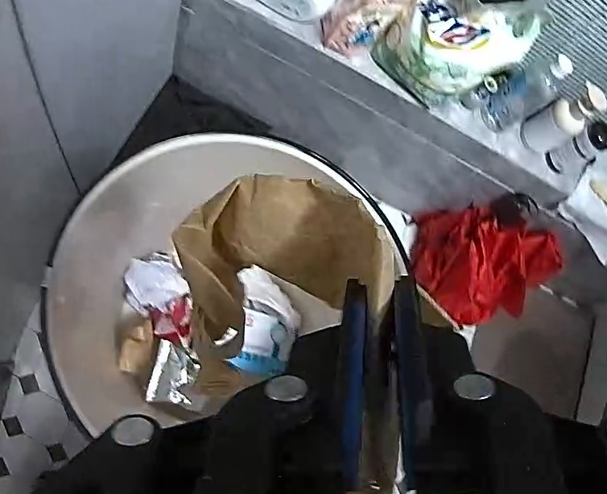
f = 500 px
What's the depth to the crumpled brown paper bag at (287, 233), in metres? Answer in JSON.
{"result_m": 0.149}

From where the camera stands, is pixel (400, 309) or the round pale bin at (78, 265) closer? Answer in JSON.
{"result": "pixel (400, 309)"}

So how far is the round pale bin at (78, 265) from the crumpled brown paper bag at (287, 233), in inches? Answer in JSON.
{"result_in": 8.0}

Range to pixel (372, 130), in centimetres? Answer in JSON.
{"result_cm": 89.3}

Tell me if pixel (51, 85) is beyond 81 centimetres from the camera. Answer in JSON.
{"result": false}

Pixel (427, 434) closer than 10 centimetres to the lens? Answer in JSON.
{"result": true}

